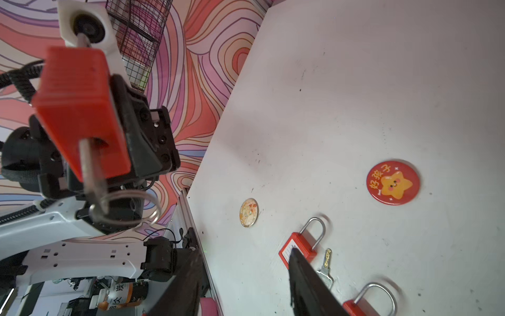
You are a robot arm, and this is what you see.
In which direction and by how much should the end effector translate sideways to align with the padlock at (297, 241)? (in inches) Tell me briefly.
Roughly 3.4in right for the padlock at (297, 241).
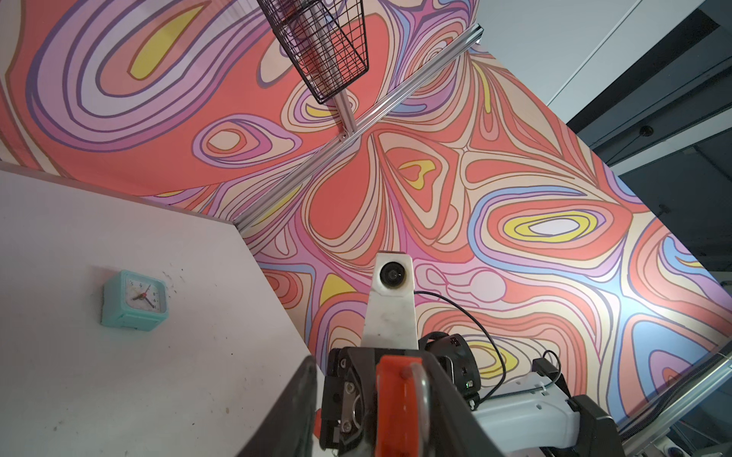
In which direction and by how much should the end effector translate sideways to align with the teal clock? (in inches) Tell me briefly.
Roughly 11.5in left for the teal clock.
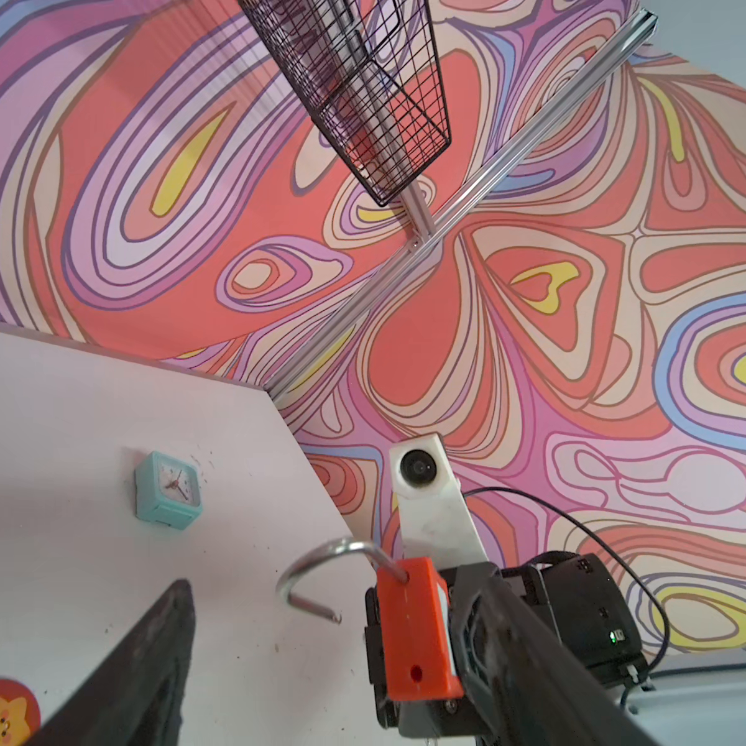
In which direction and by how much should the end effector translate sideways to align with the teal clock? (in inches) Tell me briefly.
Roughly 6.8in left for the teal clock.
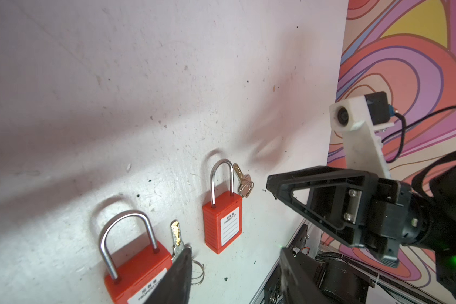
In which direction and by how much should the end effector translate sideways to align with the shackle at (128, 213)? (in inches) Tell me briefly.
Roughly 2.5in left for the shackle at (128, 213).
